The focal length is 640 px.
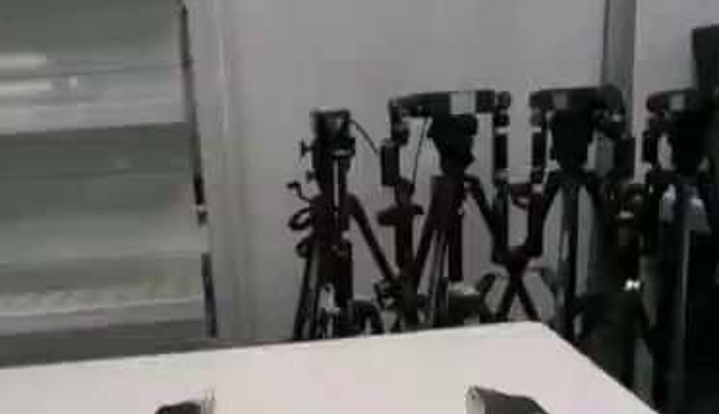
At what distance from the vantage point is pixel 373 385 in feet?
2.164

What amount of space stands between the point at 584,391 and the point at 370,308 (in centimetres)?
69.8

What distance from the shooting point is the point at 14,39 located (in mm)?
1479

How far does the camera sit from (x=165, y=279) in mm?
1336

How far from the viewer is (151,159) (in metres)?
1.515

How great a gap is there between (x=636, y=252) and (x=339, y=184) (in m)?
0.648

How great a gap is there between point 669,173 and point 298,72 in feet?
3.068

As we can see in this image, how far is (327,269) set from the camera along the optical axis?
1.234 metres

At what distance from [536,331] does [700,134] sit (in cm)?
89.2

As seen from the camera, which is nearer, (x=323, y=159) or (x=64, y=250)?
(x=323, y=159)

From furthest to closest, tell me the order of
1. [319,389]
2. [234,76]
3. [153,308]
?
[234,76] → [153,308] → [319,389]

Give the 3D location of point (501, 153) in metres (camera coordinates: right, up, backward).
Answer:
(0.323, 0.118, -1.501)

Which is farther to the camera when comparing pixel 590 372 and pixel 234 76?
pixel 234 76

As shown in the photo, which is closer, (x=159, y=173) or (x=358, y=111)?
(x=159, y=173)

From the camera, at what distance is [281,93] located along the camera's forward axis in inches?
67.70

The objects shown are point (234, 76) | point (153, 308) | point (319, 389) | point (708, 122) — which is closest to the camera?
point (319, 389)

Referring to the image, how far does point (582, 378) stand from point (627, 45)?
142.5cm

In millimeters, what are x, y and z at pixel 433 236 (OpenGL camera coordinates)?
(158, -66, -1385)

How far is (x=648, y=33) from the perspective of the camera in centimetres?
186.8

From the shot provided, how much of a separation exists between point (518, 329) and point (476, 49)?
1.160 metres

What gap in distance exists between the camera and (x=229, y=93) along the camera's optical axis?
5.524 ft

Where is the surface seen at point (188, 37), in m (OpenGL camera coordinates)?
(-0.272, 0.265, -1.031)

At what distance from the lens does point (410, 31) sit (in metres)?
1.770
